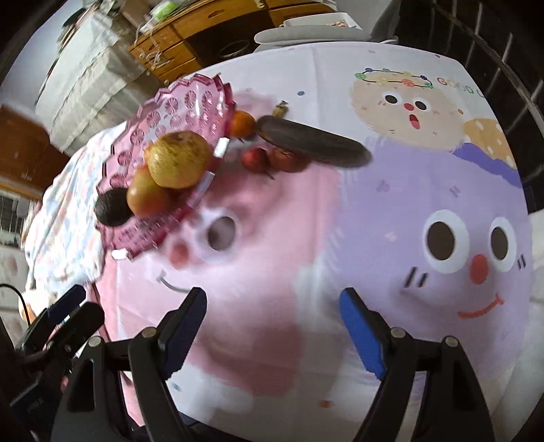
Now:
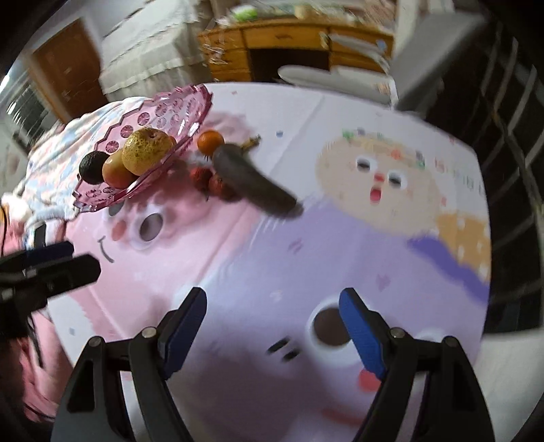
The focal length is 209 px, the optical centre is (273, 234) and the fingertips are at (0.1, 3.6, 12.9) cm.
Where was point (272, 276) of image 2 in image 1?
[378, 220]
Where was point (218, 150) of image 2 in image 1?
[267, 124]
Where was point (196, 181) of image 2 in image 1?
[255, 164]
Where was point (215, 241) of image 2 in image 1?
[308, 214]
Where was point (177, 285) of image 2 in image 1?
[290, 274]
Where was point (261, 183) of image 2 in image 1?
[332, 140]
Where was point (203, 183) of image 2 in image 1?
[262, 164]
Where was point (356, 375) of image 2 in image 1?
[468, 271]
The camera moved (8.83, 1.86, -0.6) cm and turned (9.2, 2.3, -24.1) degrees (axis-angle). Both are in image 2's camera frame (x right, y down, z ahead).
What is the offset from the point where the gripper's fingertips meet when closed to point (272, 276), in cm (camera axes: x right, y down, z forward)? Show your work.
Same point in image 1: (378, 220)
Lens distortion: too large to triangulate
Depth by eye ≈ 19.4 cm
Right of the camera = (x - centre x) × depth / focal length = (272 - 273) × 19.4 / 209 = -0.1 cm
Down from the camera = (y - centre y) × depth / focal length = (276 - 234) × 19.4 / 209 = 3.9 cm
Offset = (right, down, depth) - fingertips = (-0.1, 3.9, 19.4) - (0.1, 3.6, 12.9) = (-0.2, 0.3, 6.5) cm
If I closed now, would that point be between the fingertips? no
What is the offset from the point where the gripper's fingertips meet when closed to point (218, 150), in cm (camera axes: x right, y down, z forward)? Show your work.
Same point in image 1: (267, 124)
Lens distortion: too large to triangulate
Depth by eye ≈ 21.8 cm
Right of the camera ≈ -6.3 cm
Down from the camera ≈ -9.6 cm
Offset = (right, down, depth) - fingertips = (-6.3, -9.6, 21.8) - (0.1, 3.6, 12.9) = (-6.4, -13.2, 8.9) cm
If I closed now, would that point be between the fingertips? no
